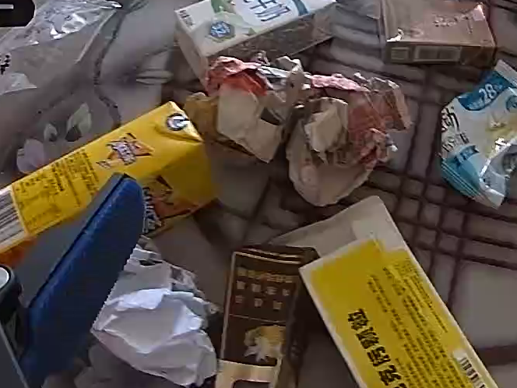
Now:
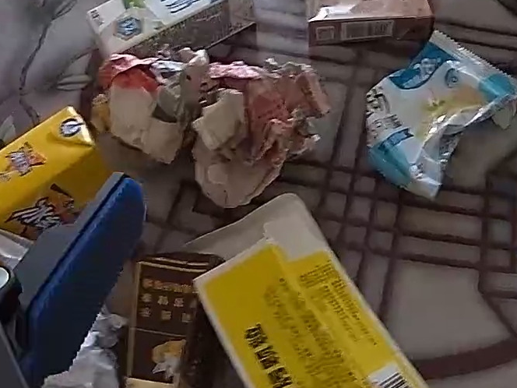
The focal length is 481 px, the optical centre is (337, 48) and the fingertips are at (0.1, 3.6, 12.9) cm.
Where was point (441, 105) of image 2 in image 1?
[502, 127]
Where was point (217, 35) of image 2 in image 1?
[298, 45]
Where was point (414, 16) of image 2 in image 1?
[480, 45]
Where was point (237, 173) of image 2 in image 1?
[328, 175]
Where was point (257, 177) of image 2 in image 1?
[345, 180]
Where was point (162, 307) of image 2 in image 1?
[254, 294]
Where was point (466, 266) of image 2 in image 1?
out of view
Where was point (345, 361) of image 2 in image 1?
[437, 340]
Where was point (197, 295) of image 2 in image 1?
[296, 284]
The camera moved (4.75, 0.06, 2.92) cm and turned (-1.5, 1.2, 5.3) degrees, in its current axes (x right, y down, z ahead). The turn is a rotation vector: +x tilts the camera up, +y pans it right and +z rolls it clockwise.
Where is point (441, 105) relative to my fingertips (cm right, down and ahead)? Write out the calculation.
Match in image 1: (502, 127)
Lens distortion: too large to triangulate
Estimated depth ~ 28.5 cm
Right of the camera ~ 6.3 cm
Down from the camera ~ 3.5 cm
Offset = (right, down, depth) - fingertips = (6.3, 3.5, 28.5) - (0.1, 3.6, 12.9) = (6.2, -0.1, 15.6) cm
Would the fingertips close on that exact spot? no
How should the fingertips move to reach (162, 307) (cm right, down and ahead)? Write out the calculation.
Match in image 1: (254, 294)
Lens distortion: too large to triangulate
Estimated depth ~ 19.1 cm
Right of the camera ~ -8.2 cm
Down from the camera ~ 12.2 cm
Offset = (right, down, depth) - fingertips = (-8.2, 12.2, 19.1) - (0.1, 3.6, 12.9) = (-8.3, 8.6, 6.2) cm
Would the fingertips close on that exact spot? no
